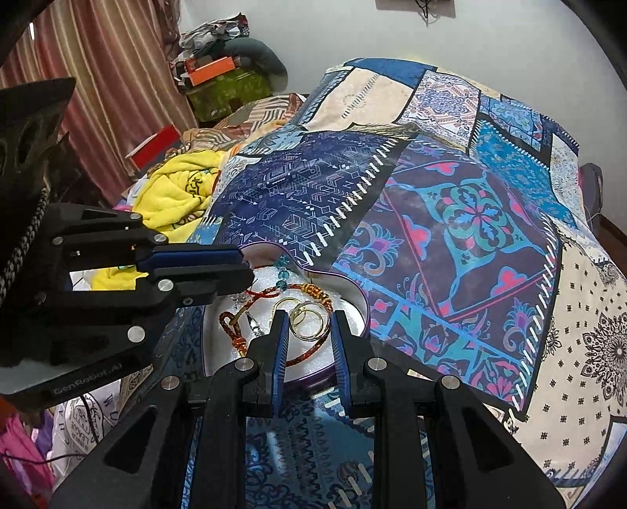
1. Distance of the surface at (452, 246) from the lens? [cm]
Approximately 16.9 cm
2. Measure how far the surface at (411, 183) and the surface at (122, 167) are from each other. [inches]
Approximately 70.9 in
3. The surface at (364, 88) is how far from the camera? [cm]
Approximately 46.4 cm
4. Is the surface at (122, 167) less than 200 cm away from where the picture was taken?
Yes
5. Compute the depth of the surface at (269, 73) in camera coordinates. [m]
Approximately 1.294 m
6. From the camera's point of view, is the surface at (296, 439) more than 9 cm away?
Yes
